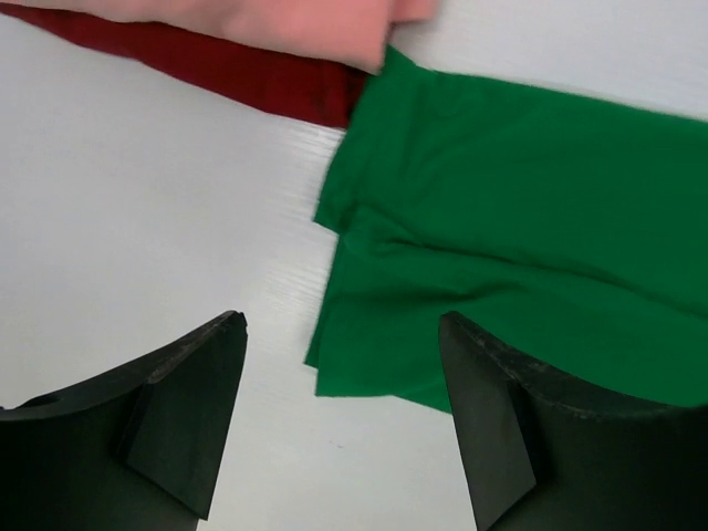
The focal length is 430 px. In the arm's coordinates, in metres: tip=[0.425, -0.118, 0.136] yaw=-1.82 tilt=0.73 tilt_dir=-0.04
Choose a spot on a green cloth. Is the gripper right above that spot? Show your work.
Green cloth: at (542, 212)
Where the gripper would land: (380, 270)
Gap right in the picture ~ 0.088 m
Gap up in the picture ~ 0.032 m
Picture right, in the arm's axes = (cos(yaw), sin(yaw)) = (cos(-1.82), sin(-1.82)) = (-0.247, -0.969)
Picture up, in the arm's axes = (-sin(yaw), cos(yaw)) = (0.969, -0.247)
Move = gap right * picture right + gap up * picture up = 0.088 * (-0.247, -0.969) + 0.032 * (0.969, -0.247) = (0.009, -0.093) m
Goal = tip + move = (0.425, -0.118) + (0.009, -0.093) = (0.434, -0.211) m
Length of the move = sqrt(0.009**2 + (-0.093)**2) = 0.093 m
Lined up (within 0.02 m)? 0.093 >= 0.02, so no
